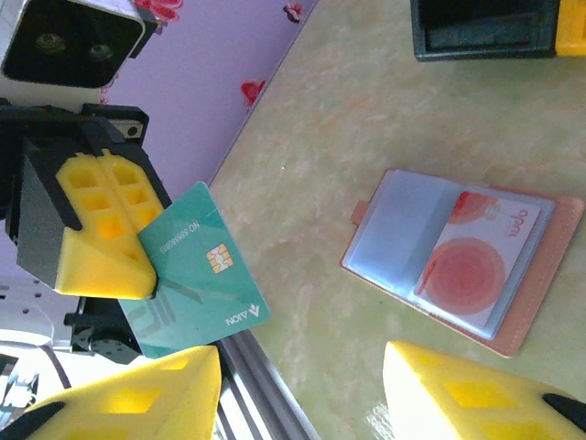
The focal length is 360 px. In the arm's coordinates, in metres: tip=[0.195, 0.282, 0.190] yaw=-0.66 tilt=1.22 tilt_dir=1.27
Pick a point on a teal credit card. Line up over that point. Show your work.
Teal credit card: pixel (208, 300)
Going straight down, the gripper lands at: (527, 420)
Error right in the picture: about -0.045 m
Error up in the picture: about 0.030 m
Picture right, in the arm's axes = (cos(yaw), sin(yaw)) = (cos(-0.66), sin(-0.66)) = (0.790, -0.613)
Picture up, in the arm's axes = (-sin(yaw), cos(yaw)) = (0.613, 0.790)
Move = error right * picture right + error up * picture up = -0.045 * (0.790, -0.613) + 0.030 * (0.613, 0.790) = (-0.017, 0.051) m
Goal = tip + move = (0.195, 0.282) + (-0.017, 0.051) = (0.178, 0.333) m
Length of the move = sqrt((-0.017)^2 + 0.051^2) = 0.054 m
Lined up before the move (within 0.02 m)? 0.054 >= 0.02, so no
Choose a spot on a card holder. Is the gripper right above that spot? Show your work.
Card holder: pixel (394, 260)
Going straight down, the gripper lands at: (527, 420)
Error right in the picture: about -0.050 m
Error up in the picture: about 0.115 m
Picture right, in the arm's axes = (cos(yaw), sin(yaw)) = (cos(-0.66), sin(-0.66)) = (0.790, -0.613)
Picture up, in the arm's axes = (-sin(yaw), cos(yaw)) = (0.613, 0.790)
Move = error right * picture right + error up * picture up = -0.050 * (0.790, -0.613) + 0.115 * (0.613, 0.790) = (0.031, 0.122) m
Goal = tip + move = (0.195, 0.282) + (0.031, 0.122) = (0.226, 0.404) m
Length of the move = sqrt(0.031^2 + 0.122^2) = 0.126 m
Lined up (within 0.02 m)? 0.126 >= 0.02, so no
